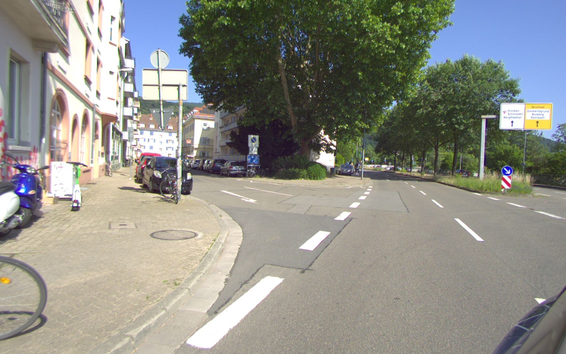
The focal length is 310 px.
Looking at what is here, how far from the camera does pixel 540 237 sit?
7.00 meters

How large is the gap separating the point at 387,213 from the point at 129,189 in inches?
425

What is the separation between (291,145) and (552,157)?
38.2 m

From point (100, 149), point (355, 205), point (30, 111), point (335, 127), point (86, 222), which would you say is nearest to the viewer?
point (86, 222)

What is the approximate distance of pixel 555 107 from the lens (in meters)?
27.8

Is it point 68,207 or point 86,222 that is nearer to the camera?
point 86,222

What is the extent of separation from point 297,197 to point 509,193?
13.8m

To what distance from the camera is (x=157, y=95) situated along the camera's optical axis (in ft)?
34.4

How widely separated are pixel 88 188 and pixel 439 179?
32.3 metres

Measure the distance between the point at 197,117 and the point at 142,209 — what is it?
232ft

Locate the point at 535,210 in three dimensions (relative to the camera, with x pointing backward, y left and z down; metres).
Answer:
(-11.46, -8.97, 1.16)

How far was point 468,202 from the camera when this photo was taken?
44.5ft

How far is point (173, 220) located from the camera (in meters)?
7.15

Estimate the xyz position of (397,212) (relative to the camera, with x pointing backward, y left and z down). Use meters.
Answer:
(-10.02, -3.60, 1.08)

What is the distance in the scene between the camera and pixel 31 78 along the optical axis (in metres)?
7.63

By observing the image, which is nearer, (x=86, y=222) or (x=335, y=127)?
(x=86, y=222)

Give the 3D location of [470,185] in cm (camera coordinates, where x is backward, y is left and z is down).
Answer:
(-2281, -1339, 61)

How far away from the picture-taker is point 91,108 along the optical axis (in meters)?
16.0

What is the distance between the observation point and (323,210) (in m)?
10.1

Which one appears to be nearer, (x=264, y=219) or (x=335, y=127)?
(x=264, y=219)

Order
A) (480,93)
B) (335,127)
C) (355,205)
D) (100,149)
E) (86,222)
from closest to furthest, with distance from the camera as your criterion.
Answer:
(86,222)
(355,205)
(100,149)
(335,127)
(480,93)

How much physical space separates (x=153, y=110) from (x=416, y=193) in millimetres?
14218

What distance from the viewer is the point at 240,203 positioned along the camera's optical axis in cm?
1093
